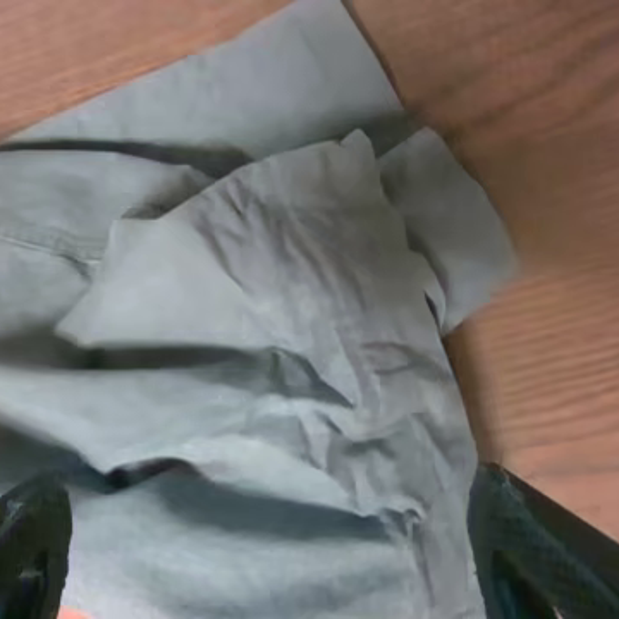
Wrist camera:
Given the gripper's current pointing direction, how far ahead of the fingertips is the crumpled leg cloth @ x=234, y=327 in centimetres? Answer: approximately 16.2 centimeters
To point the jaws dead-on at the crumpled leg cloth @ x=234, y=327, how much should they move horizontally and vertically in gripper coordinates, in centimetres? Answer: left 1.5 centimeters, down 4.6 centimeters
